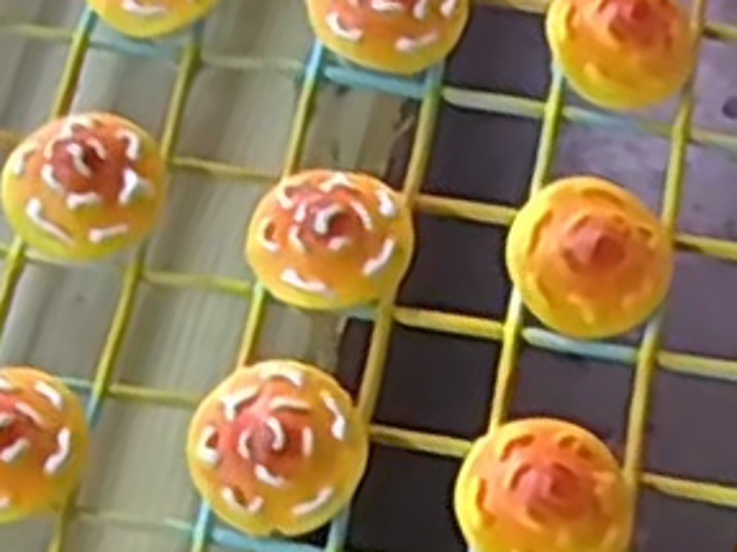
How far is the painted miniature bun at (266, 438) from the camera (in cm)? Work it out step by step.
Endpoints: (185, 448), (369, 448)
True span ≈ 2.1 cm
Span in pixels = 369 − 185 = 184 px
Focal length ≈ 1530 px
Depth = focal length × true span / span in pixels = 1530 × 2.1 / 184 = 17.5 cm
